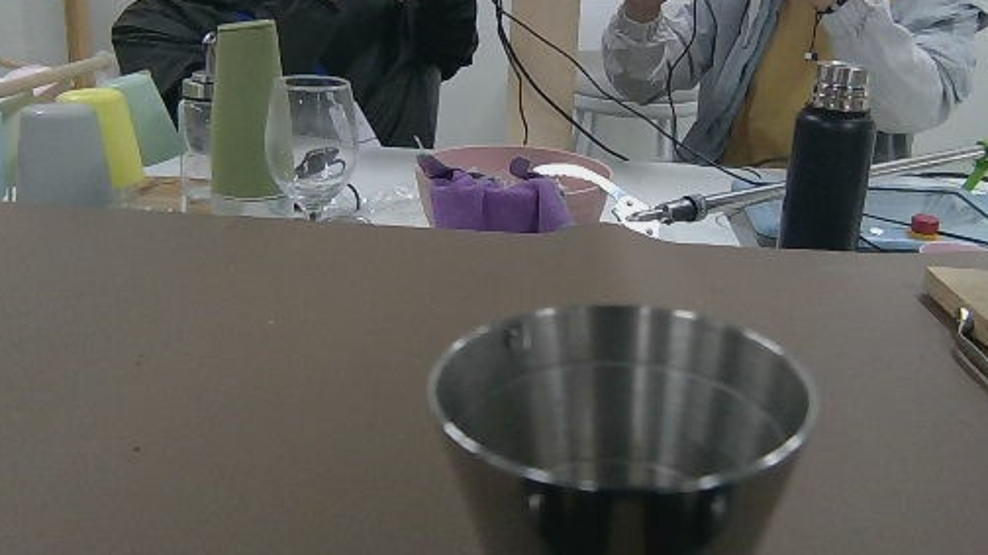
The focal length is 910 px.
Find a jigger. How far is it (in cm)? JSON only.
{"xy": [624, 438], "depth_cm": 20.6}
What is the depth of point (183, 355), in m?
0.467
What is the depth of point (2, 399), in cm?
41.6
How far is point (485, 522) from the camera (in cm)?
17.0
